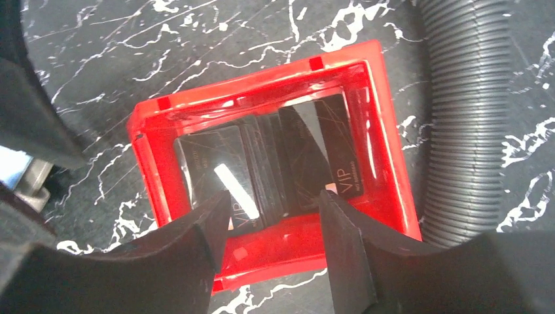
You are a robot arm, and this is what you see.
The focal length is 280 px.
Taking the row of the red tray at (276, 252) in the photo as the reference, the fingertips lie above it.
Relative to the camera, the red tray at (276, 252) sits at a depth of 18.2 cm.
